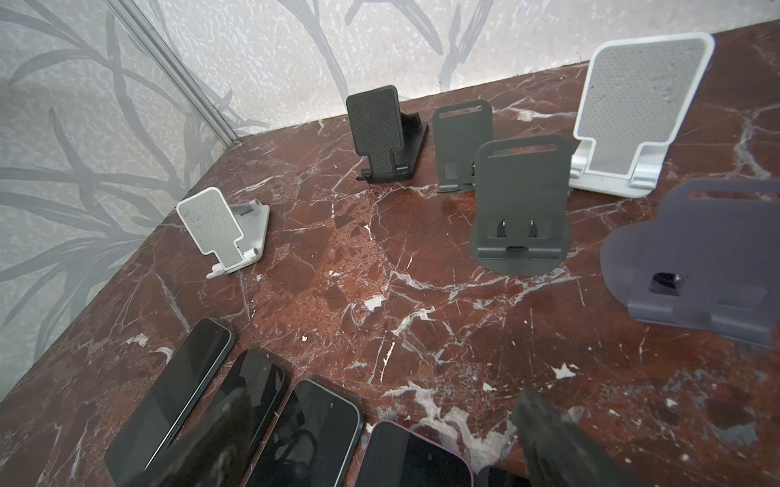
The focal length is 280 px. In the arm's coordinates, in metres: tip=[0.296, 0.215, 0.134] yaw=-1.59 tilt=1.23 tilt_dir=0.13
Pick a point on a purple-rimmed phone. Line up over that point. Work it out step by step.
Purple-rimmed phone: at (417, 460)
Where the gripper would land: (444, 451)
Error right in the picture ≈ -0.018 m
Error up in the picture ≈ -0.003 m
Picture right, in the arm's axes = (cos(yaw), sin(yaw)) = (cos(-1.59), sin(-1.59)) = (-0.019, -1.000)
Picture up, in the arm's axes = (-sin(yaw), cos(yaw)) = (1.000, -0.019)
Move = error right × picture right + error up × picture up = -0.018 × (-0.019, -1.000) + (-0.003) × (1.000, -0.019) = (-0.003, 0.018) m
Goal = tip + move = (0.296, 0.215) + (-0.003, 0.018) = (0.293, 0.233) m
Length of the move = √((-0.003)² + 0.018²) = 0.018 m
Lined up to begin with (within 0.02 m)? 0.018 < 0.02, so yes
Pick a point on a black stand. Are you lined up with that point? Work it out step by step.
Black stand: at (380, 131)
Where the gripper would land: (444, 451)
Error right in the picture ≈ -0.018 m
Error up in the picture ≈ 0.295 m
Picture right, in the arm's axes = (cos(yaw), sin(yaw)) = (cos(-1.59), sin(-1.59)) = (-0.019, -1.000)
Picture up, in the arm's axes = (-sin(yaw), cos(yaw)) = (1.000, -0.019)
Move = error right × picture right + error up × picture up = -0.018 × (-0.019, -1.000) + 0.295 × (1.000, -0.019) = (0.295, 0.012) m
Goal = tip + move = (0.296, 0.215) + (0.295, 0.012) = (0.591, 0.227) m
Length of the move = √(0.295² + 0.012²) = 0.295 m
Lined up (within 0.02 m)? 0.295 ≥ 0.02, so no
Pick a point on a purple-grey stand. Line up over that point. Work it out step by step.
Purple-grey stand: at (701, 257)
Where the gripper would land: (444, 451)
Error right in the picture ≈ 0.158 m
Error up in the picture ≈ 0.066 m
Picture right, in the arm's axes = (cos(yaw), sin(yaw)) = (cos(-1.59), sin(-1.59)) = (-0.019, -1.000)
Picture up, in the arm's axes = (-sin(yaw), cos(yaw)) = (1.000, -0.019)
Move = error right × picture right + error up × picture up = 0.158 × (-0.019, -1.000) + 0.066 × (1.000, -0.019) = (0.063, -0.159) m
Goal = tip + move = (0.296, 0.215) + (0.063, -0.159) = (0.359, 0.056) m
Length of the move = √(0.063² + (-0.159)²) = 0.171 m
Lined up to begin with (within 0.02 m)? 0.171 ≥ 0.02, so no
